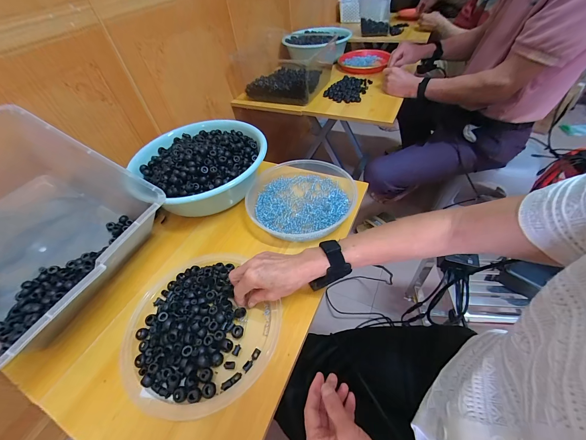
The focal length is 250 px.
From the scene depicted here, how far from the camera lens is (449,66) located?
0.96m

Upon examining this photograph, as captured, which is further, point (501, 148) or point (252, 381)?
point (501, 148)

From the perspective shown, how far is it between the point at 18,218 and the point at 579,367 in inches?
30.64

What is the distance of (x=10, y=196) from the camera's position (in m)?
0.47

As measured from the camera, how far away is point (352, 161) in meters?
1.36

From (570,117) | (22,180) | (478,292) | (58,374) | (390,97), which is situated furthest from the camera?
(570,117)

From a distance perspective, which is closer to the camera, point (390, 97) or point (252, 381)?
point (252, 381)

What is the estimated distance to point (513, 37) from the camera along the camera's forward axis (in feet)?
2.04

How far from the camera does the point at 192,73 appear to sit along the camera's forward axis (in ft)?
2.56

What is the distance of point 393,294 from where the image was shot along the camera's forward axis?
89.6 cm

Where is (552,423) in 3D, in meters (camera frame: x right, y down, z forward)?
(0.193, 0.151, 0.187)

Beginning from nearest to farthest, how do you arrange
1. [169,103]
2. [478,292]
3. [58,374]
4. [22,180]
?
[58,374] < [22,180] < [478,292] < [169,103]

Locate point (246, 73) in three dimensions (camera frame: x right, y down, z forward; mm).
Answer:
(-200, -633, 1090)

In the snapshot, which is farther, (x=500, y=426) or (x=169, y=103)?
(x=169, y=103)

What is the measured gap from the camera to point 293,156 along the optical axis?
5.205ft

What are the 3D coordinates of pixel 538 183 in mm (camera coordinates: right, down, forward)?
(873, -129, 899)

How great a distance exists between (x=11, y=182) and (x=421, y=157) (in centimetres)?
96.6

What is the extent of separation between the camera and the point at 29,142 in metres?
0.45

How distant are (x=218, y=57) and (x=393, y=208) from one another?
0.96 m

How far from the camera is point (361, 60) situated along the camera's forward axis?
104.5 centimetres

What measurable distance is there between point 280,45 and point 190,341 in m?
1.11

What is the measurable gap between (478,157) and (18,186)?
3.775 feet

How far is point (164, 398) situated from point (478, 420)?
375 mm
